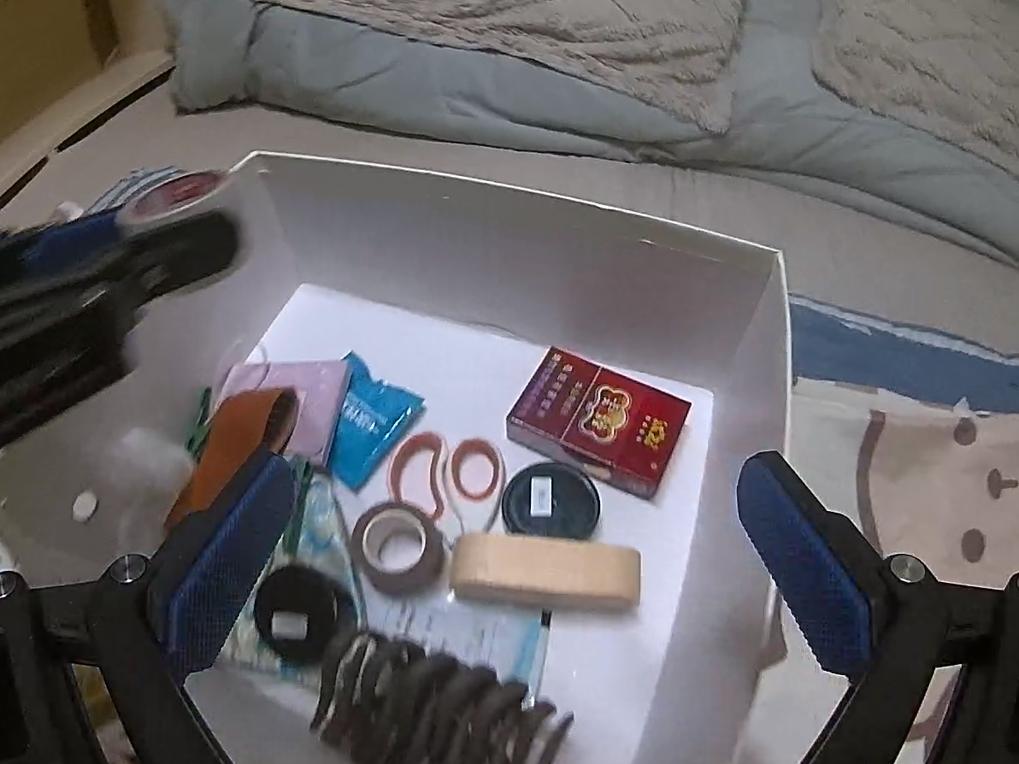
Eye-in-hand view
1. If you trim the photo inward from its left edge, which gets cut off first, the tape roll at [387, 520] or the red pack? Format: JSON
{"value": "the tape roll"}
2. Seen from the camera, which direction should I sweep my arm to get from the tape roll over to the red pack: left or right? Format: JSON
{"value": "right"}
